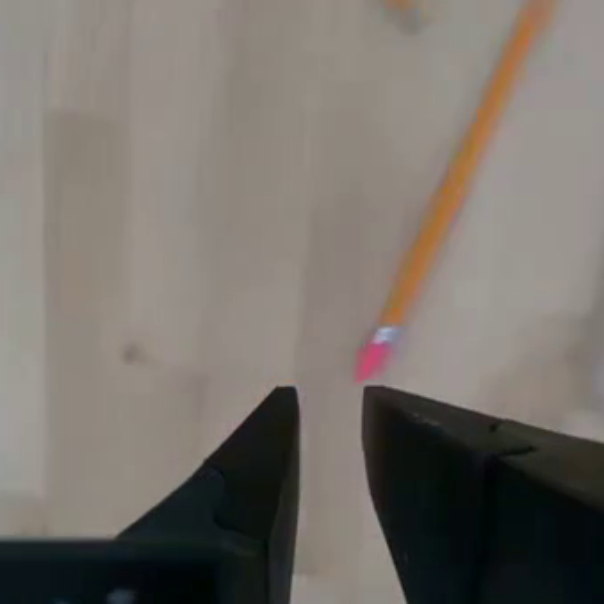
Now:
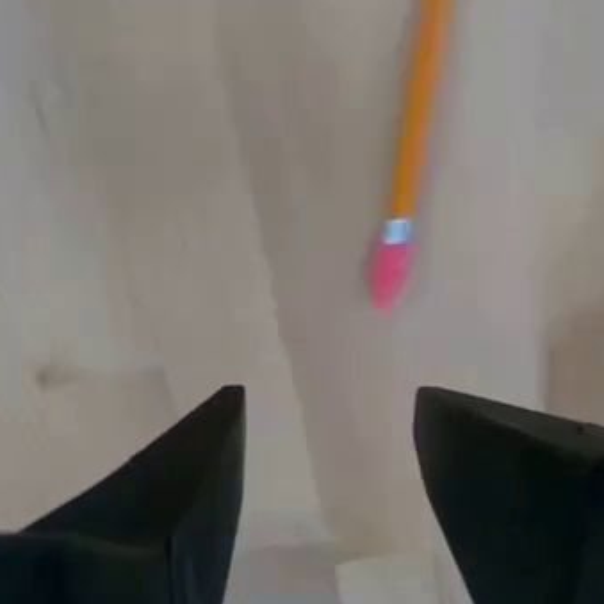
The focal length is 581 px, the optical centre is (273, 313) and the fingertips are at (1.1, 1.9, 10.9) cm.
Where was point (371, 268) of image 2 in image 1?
[361, 353]
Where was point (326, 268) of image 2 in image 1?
[333, 343]
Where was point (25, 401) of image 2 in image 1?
[111, 365]
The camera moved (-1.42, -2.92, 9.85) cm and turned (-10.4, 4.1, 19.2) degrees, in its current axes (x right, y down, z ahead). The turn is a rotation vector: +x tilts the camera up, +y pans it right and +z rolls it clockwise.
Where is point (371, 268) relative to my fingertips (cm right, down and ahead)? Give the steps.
Match in image 1: (361, 353)
Lens distortion: small
With the camera's turn undone = (361, 353) rotated by (10.4, -4.1, -19.2) degrees = (311, 225)
Parallax in x = 311 - 371 = -60 px
Pixels from centre = 311 - 273 = 38 px
Depth = (focal length × move right - pixels from centre × move ahead) / parallax = (581 × (-1.42) - 38 × 9.85) / (-60) = (-825.02 - 374.3) / (-60) = -1199.32 / (-60) = 20.0 cm
Right of the camera = (x - centre x) × depth / focal length = (371 - 273) × 20.0 / 581 = 3.4 cm
Down from the camera = (y - centre y) × depth / focal length = (268 - 313) × 20.0 / 581 = -1.5 cm
From the fingertips = (right, down, depth) - fingertips = (3.4, -1.5, 20.0) - (1.1, 1.9, 10.9) = (2.3, -3.4, 9.1) cm
Between the fingers? no
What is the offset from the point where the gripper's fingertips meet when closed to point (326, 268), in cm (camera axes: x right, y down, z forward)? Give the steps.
Match in image 1: (333, 343)
Lens distortion: small
With the camera's turn undone = (333, 343) rotated by (10.4, -4.1, -19.2) degrees = (281, 224)
Parallax in x = 281 - 326 = -45 px
Pixels from centre = 281 - 273 = 8 px
Depth = (focal length × move right - pixels from centre × move ahead) / parallax = (581 × (-1.42) - 8 × 9.85) / (-45) = (-825.02 - 78.8) / (-45) = -903.82 / (-45) = 20.1 cm
Right of the camera = (x - centre x) × depth / focal length = (326 - 273) × 20.1 / 581 = 1.8 cm
Down from the camera = (y - centre y) × depth / focal length = (268 - 313) × 20.1 / 581 = -1.6 cm
From the fingertips = (right, down, depth) - fingertips = (1.8, -1.6, 20.1) - (1.1, 1.9, 10.9) = (0.7, -3.5, 9.2) cm
Between the fingers? no
